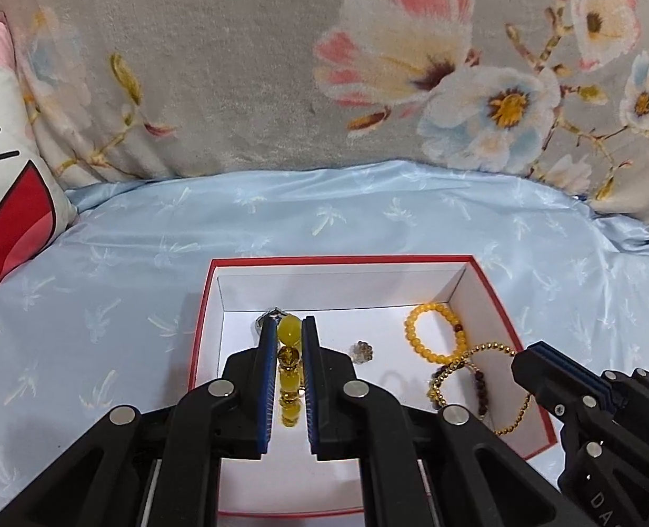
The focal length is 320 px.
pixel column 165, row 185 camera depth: 378 mm
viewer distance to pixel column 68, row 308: 251 mm
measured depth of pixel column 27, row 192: 262 mm
